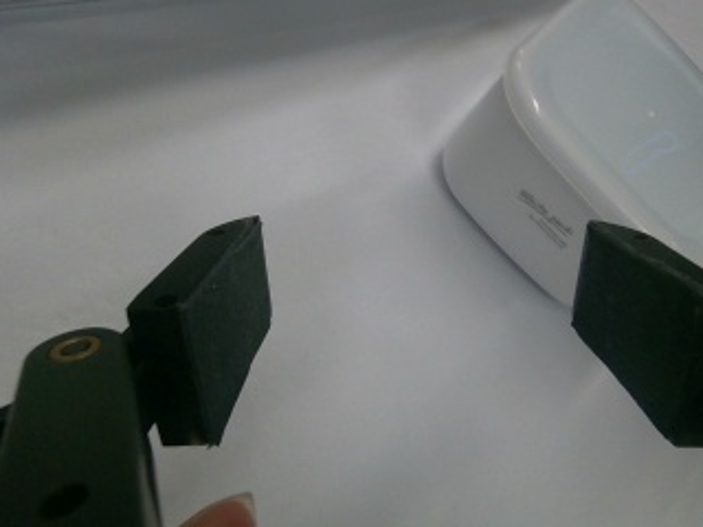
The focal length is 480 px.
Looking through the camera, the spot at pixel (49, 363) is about 7.2 cm away.
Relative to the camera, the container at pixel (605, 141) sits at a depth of 16.2 cm.
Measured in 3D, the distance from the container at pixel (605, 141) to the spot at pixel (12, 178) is 19.3 cm.
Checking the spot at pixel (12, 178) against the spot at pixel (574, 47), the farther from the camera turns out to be the spot at pixel (574, 47).
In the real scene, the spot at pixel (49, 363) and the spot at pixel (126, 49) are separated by 15.0 cm, point to point.
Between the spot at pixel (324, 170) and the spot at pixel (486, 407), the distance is 11.3 cm.
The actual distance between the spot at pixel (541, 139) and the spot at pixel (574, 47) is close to 4.9 cm.
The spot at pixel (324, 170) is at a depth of 19.4 cm.
